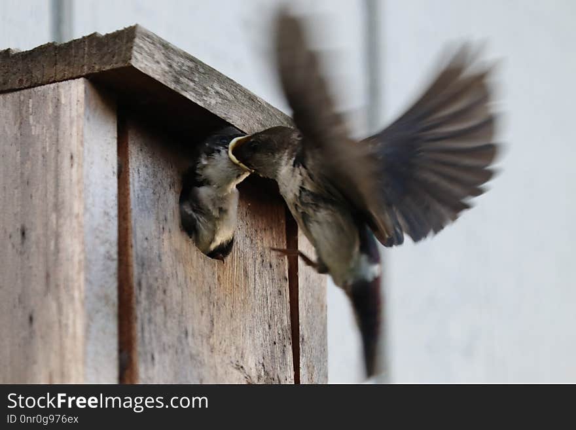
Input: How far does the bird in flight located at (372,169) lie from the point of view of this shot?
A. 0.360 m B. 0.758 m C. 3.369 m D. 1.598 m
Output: B
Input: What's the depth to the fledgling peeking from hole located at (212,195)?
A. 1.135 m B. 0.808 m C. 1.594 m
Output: B
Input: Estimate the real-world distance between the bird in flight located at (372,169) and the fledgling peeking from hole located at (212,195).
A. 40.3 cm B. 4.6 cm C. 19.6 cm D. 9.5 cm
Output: D
